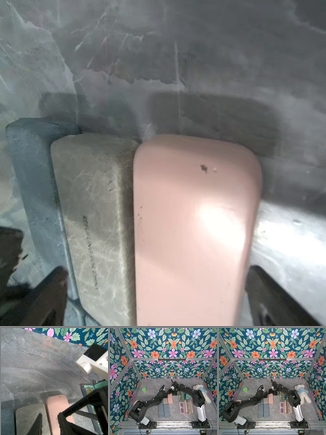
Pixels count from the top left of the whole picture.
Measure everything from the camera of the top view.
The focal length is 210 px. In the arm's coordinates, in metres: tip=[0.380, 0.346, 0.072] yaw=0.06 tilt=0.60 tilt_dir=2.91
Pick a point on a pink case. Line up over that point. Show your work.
Pink case: at (193, 235)
Going straight down, the gripper lands at: (177, 243)
Gap right in the picture ≈ 0.010 m
Gap up in the picture ≈ 0.008 m
Picture right, in the arm's axes = (cos(yaw), sin(yaw)) = (cos(0.06), sin(0.06)) = (0.998, 0.060)
Picture up, in the arm's axes = (-sin(yaw), cos(yaw)) = (-0.060, 0.998)
Move = gap right × picture right + gap up × picture up = 0.010 × (0.998, 0.060) + 0.008 × (-0.060, 0.998) = (0.010, 0.009) m
Goal = tip + move = (0.380, 0.346) + (0.010, 0.009) = (0.390, 0.355) m
Distance to move = √(0.010² + 0.009²) = 0.013 m
Lined up before the move (within 0.02 m)? 0.013 < 0.02, so yes
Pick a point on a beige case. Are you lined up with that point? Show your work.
Beige case: at (94, 202)
Going straight down, the gripper lands at: (177, 243)
Gap right in the picture ≈ -0.059 m
Gap up in the picture ≈ 0.008 m
Picture right, in the arm's axes = (cos(yaw), sin(yaw)) = (cos(0.06), sin(0.06)) = (0.998, 0.060)
Picture up, in the arm's axes = (-sin(yaw), cos(yaw)) = (-0.060, 0.998)
Move = gap right × picture right + gap up × picture up = -0.059 × (0.998, 0.060) + 0.008 × (-0.060, 0.998) = (-0.059, 0.004) m
Goal = tip + move = (0.380, 0.346) + (-0.059, 0.004) = (0.321, 0.350) m
Distance to move = √((-0.059)² + 0.004²) = 0.059 m
Lined up (within 0.02 m)? 0.059 ≥ 0.02, so no
